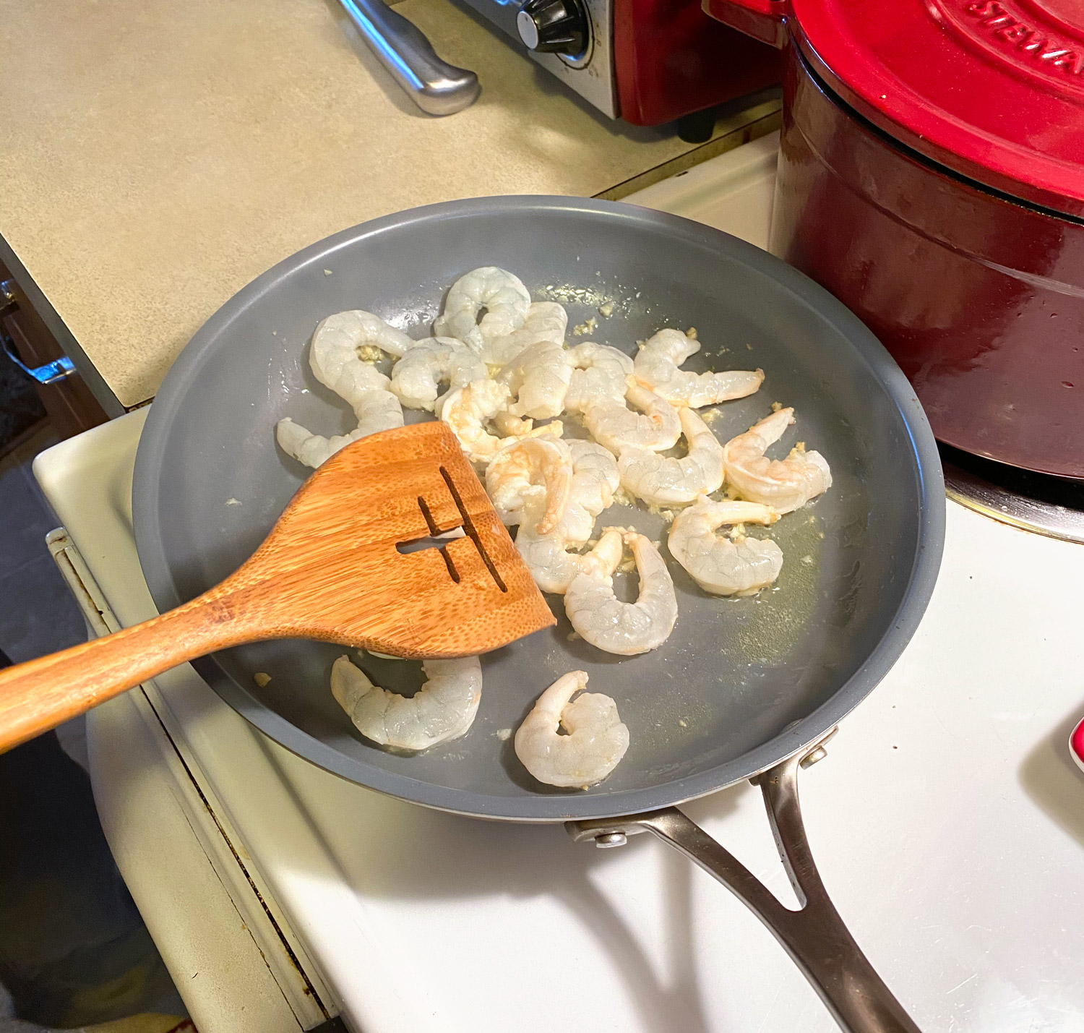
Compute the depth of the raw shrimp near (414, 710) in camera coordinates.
Approx. 20.0 in.
